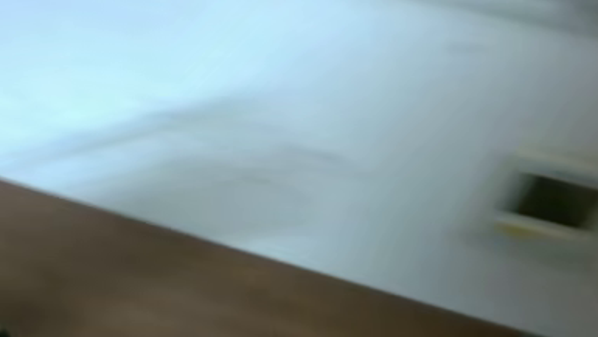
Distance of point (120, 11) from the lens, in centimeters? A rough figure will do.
approximately 46 centimeters
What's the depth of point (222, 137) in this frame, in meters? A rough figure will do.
approximately 0.53 meters
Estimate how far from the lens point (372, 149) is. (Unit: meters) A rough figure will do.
approximately 0.50 meters
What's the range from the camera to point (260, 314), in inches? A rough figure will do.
approximately 23 inches
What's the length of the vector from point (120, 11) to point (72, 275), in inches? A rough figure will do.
approximately 12 inches
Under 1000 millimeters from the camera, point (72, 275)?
yes
